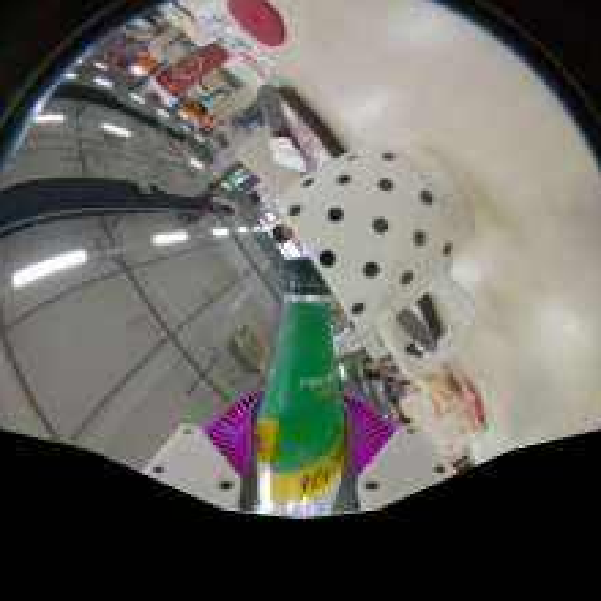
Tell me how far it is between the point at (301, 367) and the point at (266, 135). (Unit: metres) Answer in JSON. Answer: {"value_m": 0.72}
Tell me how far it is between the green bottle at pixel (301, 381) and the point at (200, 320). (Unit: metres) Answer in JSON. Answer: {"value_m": 4.98}
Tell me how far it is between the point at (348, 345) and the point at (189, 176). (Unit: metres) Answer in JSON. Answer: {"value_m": 7.59}
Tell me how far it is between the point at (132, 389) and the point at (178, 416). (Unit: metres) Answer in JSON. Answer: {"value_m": 0.89}
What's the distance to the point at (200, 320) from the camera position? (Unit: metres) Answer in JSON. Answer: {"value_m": 4.62}
